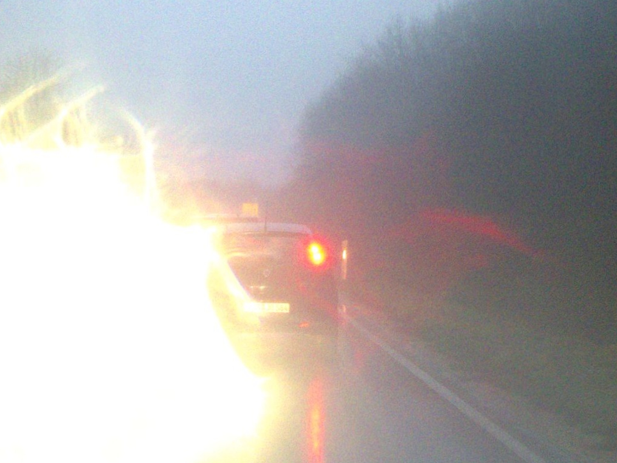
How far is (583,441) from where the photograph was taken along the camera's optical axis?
14.8 m

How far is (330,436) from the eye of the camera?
2271 cm

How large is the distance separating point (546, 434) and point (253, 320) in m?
8.08

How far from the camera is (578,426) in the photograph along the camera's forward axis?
15.9 m

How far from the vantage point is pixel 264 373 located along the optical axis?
2275 cm

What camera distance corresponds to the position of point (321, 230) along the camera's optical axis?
911 inches

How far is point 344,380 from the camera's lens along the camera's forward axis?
2271 centimetres

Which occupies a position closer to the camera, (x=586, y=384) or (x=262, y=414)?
(x=586, y=384)

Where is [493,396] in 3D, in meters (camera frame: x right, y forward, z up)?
(1.65, 18.57, -1.46)

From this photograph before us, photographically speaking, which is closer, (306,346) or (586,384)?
(586,384)

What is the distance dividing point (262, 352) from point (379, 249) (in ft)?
82.6

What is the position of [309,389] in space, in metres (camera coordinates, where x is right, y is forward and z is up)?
(0.01, 22.60, -1.70)

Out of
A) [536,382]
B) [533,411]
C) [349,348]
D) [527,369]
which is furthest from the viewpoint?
[349,348]

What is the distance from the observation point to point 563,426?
631 inches

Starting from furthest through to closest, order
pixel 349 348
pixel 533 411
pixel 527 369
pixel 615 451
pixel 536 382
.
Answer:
pixel 349 348
pixel 527 369
pixel 536 382
pixel 533 411
pixel 615 451

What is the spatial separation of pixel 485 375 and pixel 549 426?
16.5 ft

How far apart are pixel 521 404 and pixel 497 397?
1.34 m

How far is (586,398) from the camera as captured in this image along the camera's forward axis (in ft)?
56.7

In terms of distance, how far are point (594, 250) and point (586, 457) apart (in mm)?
29957

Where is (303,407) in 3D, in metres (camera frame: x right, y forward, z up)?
(-0.05, 22.71, -1.91)

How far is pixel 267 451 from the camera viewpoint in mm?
22689

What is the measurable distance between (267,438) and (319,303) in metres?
1.56

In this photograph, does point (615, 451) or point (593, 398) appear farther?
point (593, 398)
